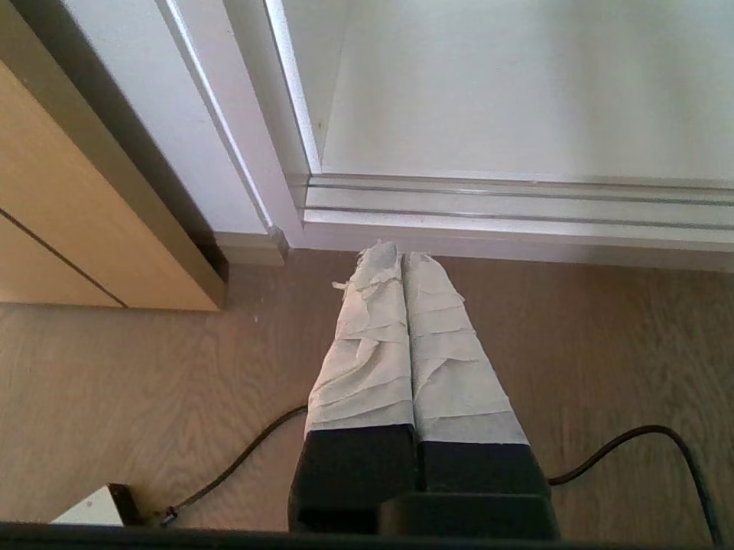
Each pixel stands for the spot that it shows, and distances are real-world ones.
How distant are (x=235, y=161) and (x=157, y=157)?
9.5cm

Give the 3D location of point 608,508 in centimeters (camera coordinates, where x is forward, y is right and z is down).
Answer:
(64.8, 31.2, 30.2)

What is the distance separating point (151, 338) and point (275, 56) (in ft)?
1.536

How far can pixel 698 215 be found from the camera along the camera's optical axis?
0.756 meters

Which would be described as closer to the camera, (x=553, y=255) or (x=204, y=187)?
(x=204, y=187)

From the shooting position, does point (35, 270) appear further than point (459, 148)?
No

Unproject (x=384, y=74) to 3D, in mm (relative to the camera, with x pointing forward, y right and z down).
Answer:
(907, 31, -364)

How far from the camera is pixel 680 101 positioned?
838 millimetres

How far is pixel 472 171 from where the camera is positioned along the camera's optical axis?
80.7 centimetres

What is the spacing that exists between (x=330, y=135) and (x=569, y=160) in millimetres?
392

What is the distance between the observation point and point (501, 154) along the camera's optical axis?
0.818 meters

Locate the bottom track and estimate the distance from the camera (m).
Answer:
[549, 207], 0.777 m

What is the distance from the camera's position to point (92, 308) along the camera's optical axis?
31.84 inches

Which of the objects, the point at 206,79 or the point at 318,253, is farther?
the point at 318,253

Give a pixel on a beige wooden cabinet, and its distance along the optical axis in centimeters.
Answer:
[14,176], 46.3 centimeters

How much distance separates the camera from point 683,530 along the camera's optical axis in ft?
2.081

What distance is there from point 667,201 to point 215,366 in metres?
0.732

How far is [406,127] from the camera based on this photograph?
85.1cm

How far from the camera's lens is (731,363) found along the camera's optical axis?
726 millimetres
